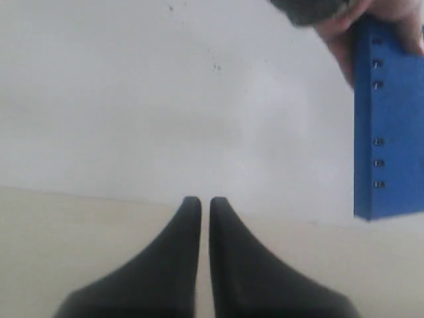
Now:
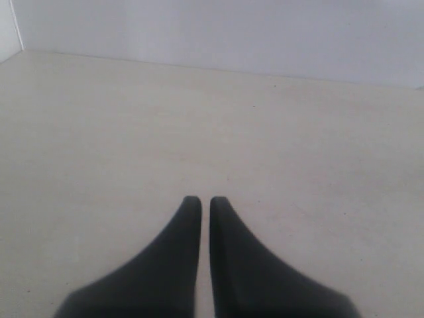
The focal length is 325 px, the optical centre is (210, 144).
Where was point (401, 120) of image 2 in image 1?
[302, 257]
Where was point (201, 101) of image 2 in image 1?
[120, 238]
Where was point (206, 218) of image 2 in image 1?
on the gripper
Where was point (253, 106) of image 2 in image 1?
hidden
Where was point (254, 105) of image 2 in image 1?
hidden
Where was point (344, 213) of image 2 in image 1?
out of view
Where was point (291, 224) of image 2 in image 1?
out of view
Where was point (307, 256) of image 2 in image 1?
out of view
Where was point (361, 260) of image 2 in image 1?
out of view
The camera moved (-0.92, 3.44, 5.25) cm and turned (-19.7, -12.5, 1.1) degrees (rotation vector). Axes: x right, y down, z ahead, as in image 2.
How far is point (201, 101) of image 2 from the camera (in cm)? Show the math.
Same point in image 1: (120, 238)
Lens distortion: small
Without the rotation = (120, 238) rotated by (19.7, 12.5, -1.1) degrees = (196, 123)
Shift in y = 123 - 101 = 22 px
Pixels from centre = 123 - 144 = -21 px
Depth = (focal length * move down - pixels from centre * move ahead) / shift = (325 * 3.44 - (-21) * 5.25) / 22 = (1118 - (-110.25)) / 22 = 1228.25 / 22 = 55.8 cm
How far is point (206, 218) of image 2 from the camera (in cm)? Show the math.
Same point in image 1: it moves with the camera, so can't triangulate
Depth ~ 10.3 cm
